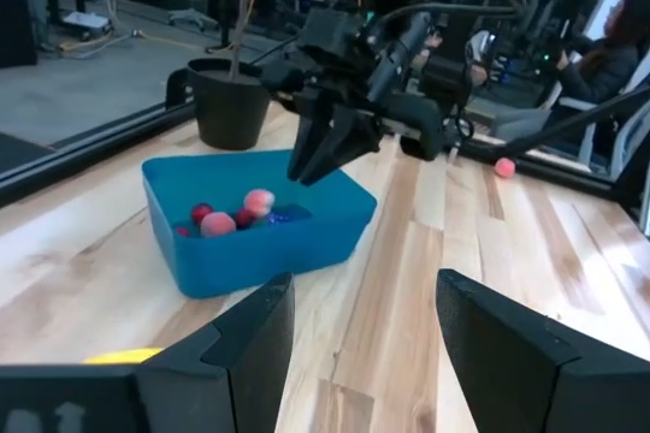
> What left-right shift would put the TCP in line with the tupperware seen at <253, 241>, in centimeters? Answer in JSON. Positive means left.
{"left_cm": 6.7}
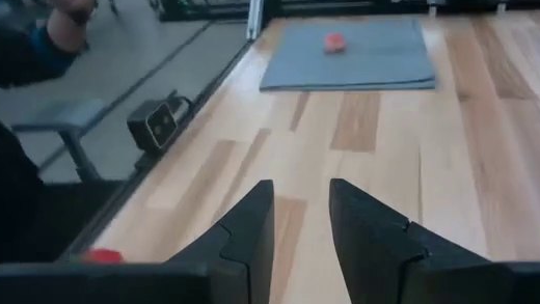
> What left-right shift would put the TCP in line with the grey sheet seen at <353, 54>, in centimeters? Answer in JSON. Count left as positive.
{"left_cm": -11.7}
